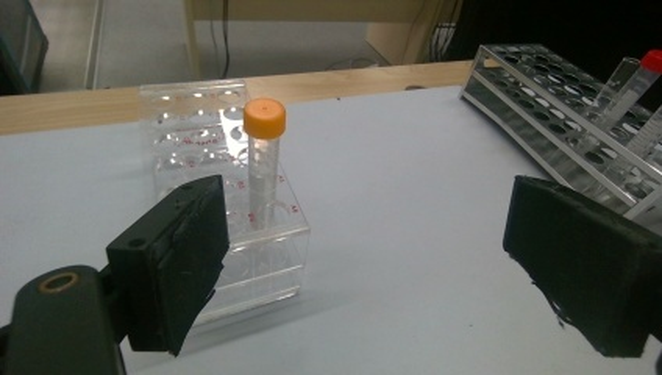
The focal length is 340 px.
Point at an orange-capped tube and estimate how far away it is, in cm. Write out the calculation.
Location: (263, 110)
Edges: (264, 99), (264, 227)
Apparent span = 227 - 99 = 128 px
True span ≈ 6.6 cm
Distance = focal length × true span / apparent span = 340 × 6.6 / 128 = 17.5 cm
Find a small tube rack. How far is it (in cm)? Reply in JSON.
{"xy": [526, 103], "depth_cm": 38.8}
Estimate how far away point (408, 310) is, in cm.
23.4
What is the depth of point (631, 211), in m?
0.290
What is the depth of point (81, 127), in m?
0.342
